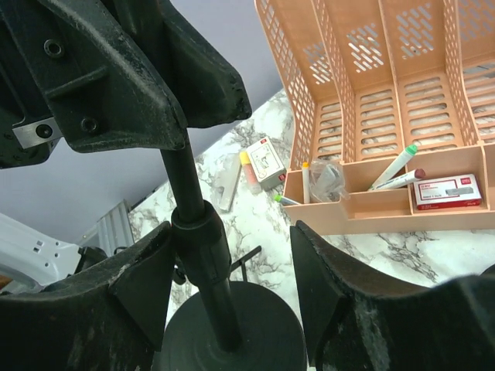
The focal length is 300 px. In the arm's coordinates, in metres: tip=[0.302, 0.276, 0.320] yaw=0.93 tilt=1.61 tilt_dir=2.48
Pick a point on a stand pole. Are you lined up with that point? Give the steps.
Stand pole: at (203, 240)
Where the gripper would land if lowered vertically: (237, 227)
Error right in the image ≈ -0.009 m
Error up in the image ≈ -0.015 m
Image right, in the arm's axes = (cos(yaw), sin(yaw)) = (cos(0.93), sin(0.93)) = (0.598, 0.802)
Image up, in the arm's axes = (-sin(yaw), cos(yaw)) = (-0.802, 0.598)
Move = error right · image right + error up · image up = -0.009 · (0.598, 0.802) + (-0.015) · (-0.802, 0.598) = (0.007, -0.016) m
Goal = tip + move = (0.302, 0.276) + (0.007, -0.016) = (0.309, 0.260) m
Distance to move = √(0.007² + (-0.016)²) = 0.017 m
Lined up (within 0.02 m)? 0.017 < 0.02, so yes
